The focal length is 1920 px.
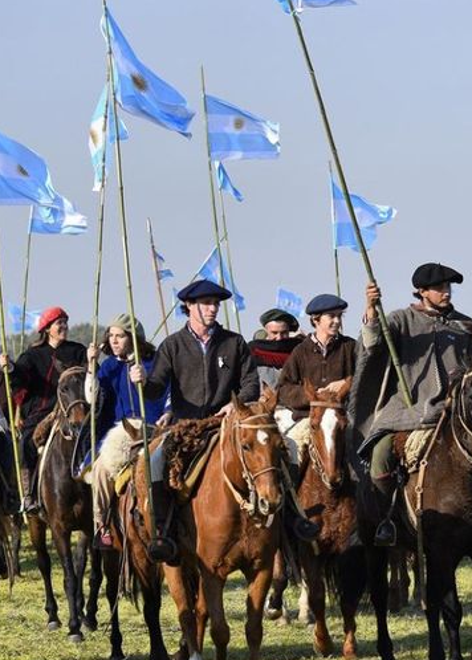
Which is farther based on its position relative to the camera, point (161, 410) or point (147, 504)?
point (161, 410)

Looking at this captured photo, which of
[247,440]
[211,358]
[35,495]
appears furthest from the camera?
[35,495]

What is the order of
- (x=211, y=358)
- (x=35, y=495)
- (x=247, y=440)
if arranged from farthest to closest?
(x=35, y=495) → (x=211, y=358) → (x=247, y=440)

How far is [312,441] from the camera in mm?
14707

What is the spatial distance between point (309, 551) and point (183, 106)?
11.7 feet

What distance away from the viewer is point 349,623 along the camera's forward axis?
13813mm

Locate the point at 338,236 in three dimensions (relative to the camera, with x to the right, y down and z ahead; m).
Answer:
(1.26, -1.15, 23.52)

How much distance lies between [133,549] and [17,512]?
16.7 ft

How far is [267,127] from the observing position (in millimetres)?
21205

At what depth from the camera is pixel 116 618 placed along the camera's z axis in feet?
47.7

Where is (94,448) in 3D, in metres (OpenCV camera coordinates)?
(-1.10, 0.92, 14.95)

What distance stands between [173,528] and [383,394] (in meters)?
1.93

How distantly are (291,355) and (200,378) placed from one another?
2.20 m

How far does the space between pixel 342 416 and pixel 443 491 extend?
2.01 meters

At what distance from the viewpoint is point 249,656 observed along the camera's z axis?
11948 mm

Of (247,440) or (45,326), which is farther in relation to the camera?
(45,326)

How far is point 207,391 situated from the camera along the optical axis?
1412cm

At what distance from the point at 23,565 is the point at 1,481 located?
548 centimetres

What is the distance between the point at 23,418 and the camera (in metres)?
19.5

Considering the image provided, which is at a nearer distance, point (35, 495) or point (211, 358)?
point (211, 358)

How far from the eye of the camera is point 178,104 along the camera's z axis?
586 inches

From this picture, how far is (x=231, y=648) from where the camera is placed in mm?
14729

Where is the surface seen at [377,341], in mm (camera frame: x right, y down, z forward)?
(990, 79, 13425)
